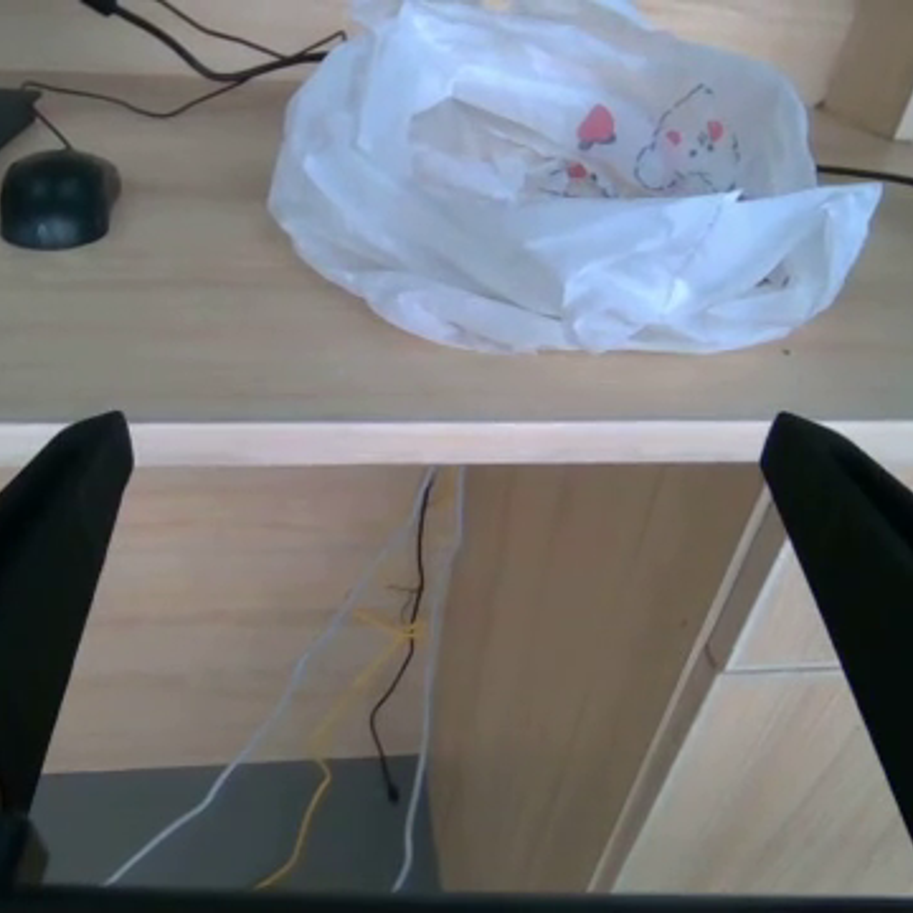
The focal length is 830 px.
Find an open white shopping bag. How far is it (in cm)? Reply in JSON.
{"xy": [559, 166], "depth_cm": 51.6}
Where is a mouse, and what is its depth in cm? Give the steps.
Location: (57, 196)
Opposite edges: (1, 200), (115, 200)
Apparent size = 115 - 1 = 114 px
True size ~ 5.3 cm
Depth = focal length * true size / apparent size = 830 * 5.3 / 114 = 38.6 cm
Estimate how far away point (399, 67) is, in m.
0.46
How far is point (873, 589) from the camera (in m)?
0.10
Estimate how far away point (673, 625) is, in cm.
44.0
